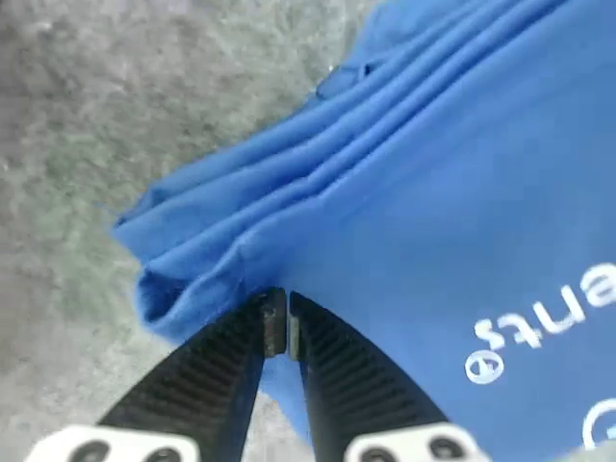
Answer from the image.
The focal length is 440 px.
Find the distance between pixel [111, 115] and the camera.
0.139 metres.
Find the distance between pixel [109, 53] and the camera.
0.130 metres.
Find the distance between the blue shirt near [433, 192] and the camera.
0.138 metres.
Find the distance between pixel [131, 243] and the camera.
0.126 metres.
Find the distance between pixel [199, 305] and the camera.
0.132 metres.
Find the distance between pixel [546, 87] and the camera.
0.127 metres.
